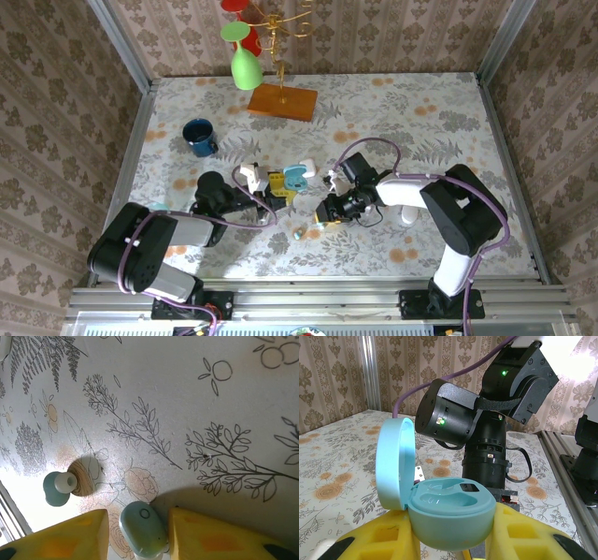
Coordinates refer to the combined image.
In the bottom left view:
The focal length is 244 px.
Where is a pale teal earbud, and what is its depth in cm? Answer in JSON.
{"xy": [143, 527], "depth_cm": 9.3}
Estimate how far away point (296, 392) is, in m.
0.056
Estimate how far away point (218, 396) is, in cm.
7.0
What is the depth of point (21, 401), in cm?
17.3
